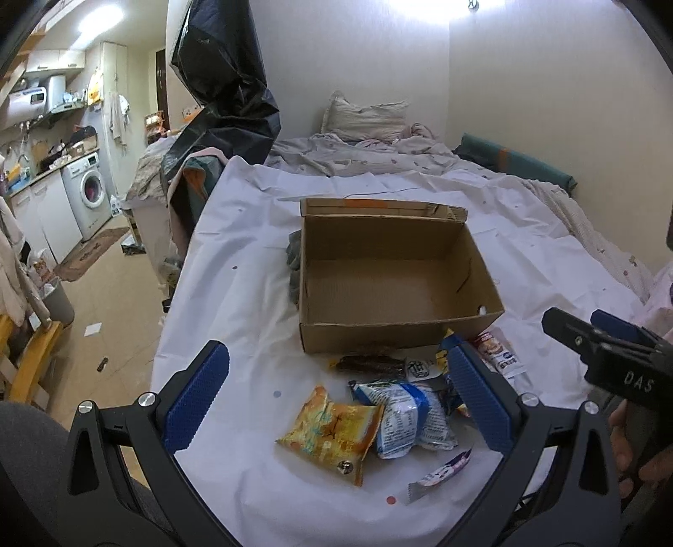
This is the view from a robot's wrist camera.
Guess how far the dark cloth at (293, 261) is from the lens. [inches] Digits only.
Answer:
19.8
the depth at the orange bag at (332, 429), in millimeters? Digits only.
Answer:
221
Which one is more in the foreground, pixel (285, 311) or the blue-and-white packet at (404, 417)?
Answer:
blue-and-white packet at (404, 417)
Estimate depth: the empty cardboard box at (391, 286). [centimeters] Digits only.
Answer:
44.5
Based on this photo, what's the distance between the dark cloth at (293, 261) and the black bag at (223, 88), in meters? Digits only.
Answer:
0.960
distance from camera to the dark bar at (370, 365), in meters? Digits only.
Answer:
0.324
